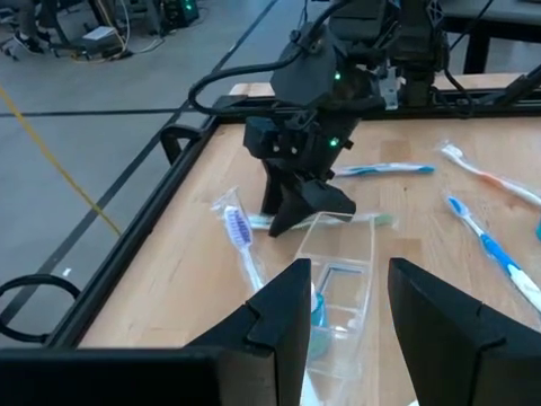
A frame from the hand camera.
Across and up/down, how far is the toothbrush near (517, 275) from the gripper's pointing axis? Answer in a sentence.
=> The gripper should go 19.3 cm right and 13.4 cm down.
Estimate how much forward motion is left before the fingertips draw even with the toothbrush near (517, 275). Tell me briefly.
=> Roughly 22.3 cm ahead of the tips.
